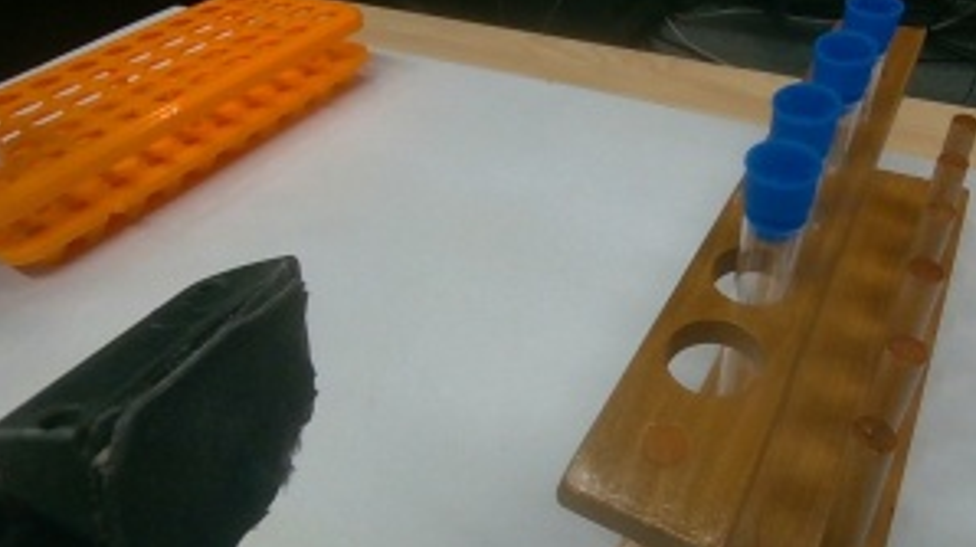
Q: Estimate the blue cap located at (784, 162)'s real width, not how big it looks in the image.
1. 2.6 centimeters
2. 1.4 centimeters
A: 2
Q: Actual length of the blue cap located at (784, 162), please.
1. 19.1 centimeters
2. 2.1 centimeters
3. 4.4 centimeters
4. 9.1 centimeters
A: 2
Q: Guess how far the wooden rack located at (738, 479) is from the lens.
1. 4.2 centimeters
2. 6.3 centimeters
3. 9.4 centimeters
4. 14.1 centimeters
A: 4
